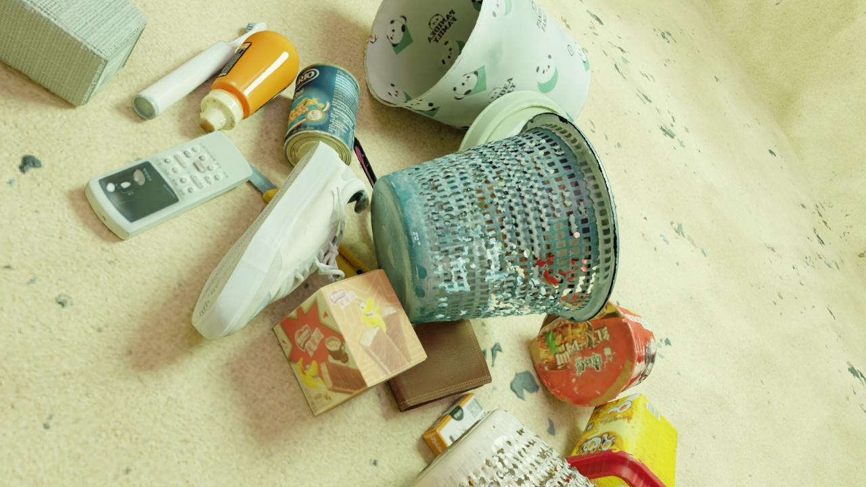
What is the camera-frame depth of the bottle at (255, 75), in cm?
66.4
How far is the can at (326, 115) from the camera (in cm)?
69.8
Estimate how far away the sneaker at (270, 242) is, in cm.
58.2
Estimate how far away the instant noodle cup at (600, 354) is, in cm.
78.5
